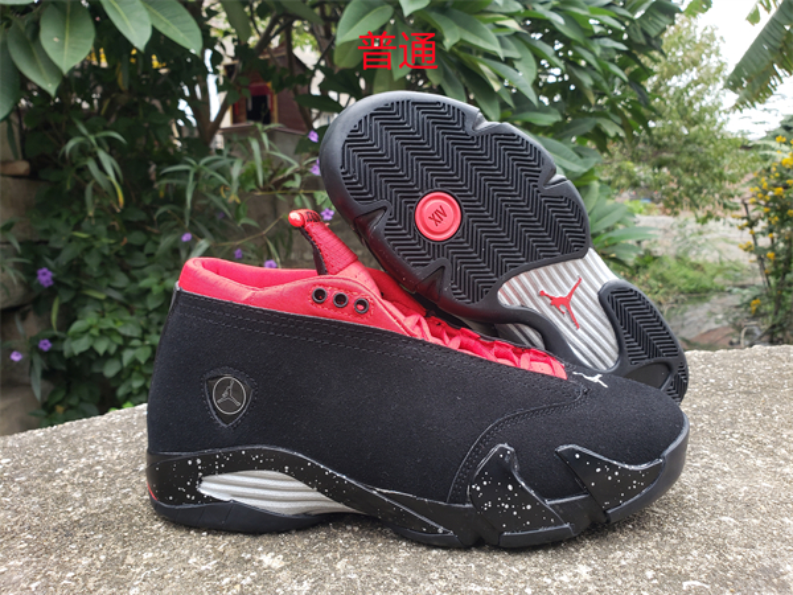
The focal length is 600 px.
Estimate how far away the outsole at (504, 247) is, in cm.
39.4
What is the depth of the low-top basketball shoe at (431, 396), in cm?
30.8
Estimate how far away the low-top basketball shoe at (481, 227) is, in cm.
39.4
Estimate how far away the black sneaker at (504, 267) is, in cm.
39.4
